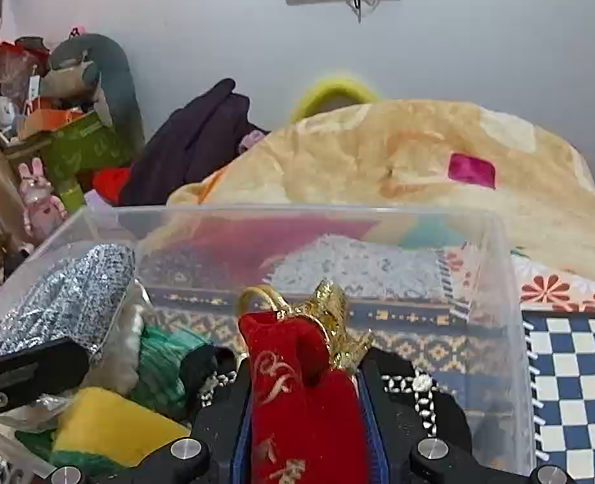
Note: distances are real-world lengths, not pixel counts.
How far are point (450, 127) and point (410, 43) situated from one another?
2.633ft

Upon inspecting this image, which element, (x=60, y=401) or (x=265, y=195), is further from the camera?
(x=265, y=195)

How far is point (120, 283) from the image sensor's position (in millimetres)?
159

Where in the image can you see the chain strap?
[422,389]

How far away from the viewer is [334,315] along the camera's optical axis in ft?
0.412

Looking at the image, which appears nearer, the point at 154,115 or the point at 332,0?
the point at 332,0

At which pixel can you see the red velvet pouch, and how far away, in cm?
(300, 444), 7.8 cm

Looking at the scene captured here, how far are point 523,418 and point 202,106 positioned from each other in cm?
97.1

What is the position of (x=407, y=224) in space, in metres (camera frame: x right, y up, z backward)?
(0.053, 0.009, -0.187)

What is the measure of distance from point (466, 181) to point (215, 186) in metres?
0.447

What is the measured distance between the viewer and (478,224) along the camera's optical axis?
17.3cm

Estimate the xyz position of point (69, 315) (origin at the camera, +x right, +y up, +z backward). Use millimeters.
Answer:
(-90, -27, -136)

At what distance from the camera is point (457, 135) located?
2.175ft

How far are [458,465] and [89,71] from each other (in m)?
1.832

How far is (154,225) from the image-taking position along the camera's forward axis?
235 mm

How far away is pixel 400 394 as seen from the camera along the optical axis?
5.93 inches

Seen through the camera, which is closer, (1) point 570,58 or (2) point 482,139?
(2) point 482,139

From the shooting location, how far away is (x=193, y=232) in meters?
0.230

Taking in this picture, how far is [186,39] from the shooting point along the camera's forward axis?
1.458 metres
